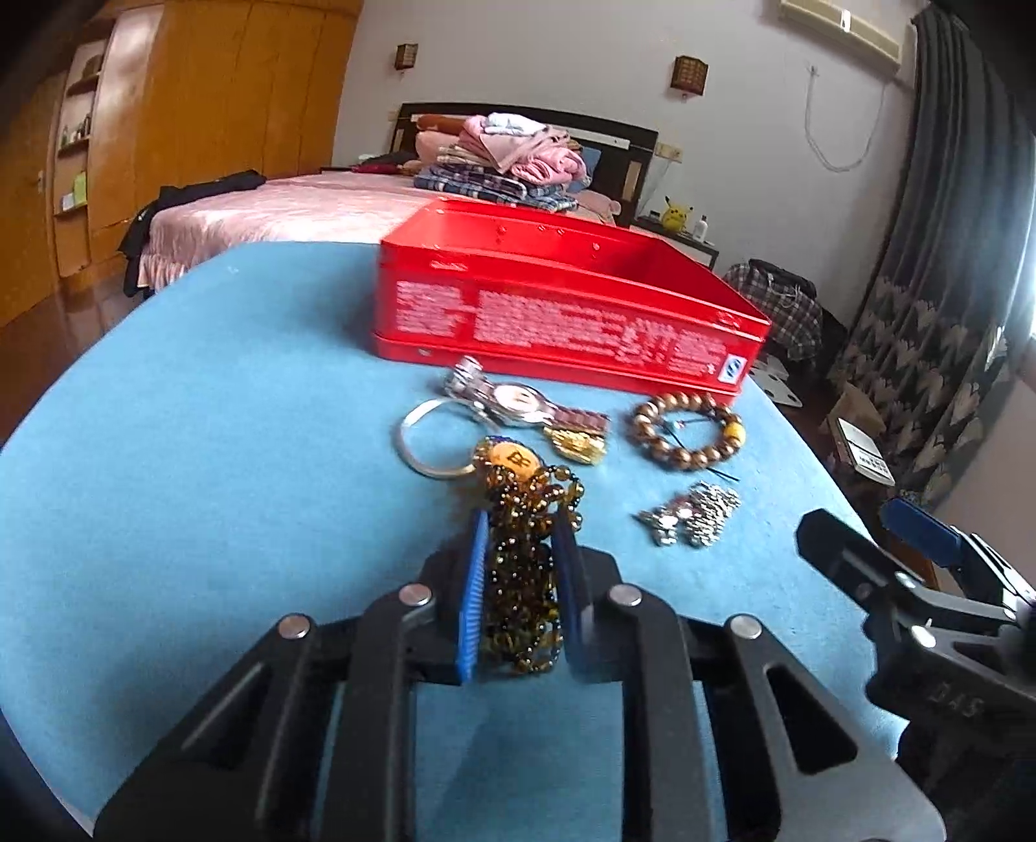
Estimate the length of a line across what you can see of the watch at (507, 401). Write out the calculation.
Real span ≈ 8.2 cm
Edges: (447, 376), (604, 443)
Span in pixels = √((604 − 447)² + (443 − 376)²) = 171 px
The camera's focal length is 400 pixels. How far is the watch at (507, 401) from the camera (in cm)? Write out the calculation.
Depth = focal length × real span / span in pixels = 400 × 8.2 / 171 = 19.2 cm
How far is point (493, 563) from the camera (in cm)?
11.2
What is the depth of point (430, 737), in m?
0.08
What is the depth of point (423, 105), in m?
2.19
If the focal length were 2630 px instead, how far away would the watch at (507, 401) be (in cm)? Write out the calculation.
Depth = focal length × real span / span in pixels = 2630 × 8.2 / 171 = 126.1 cm
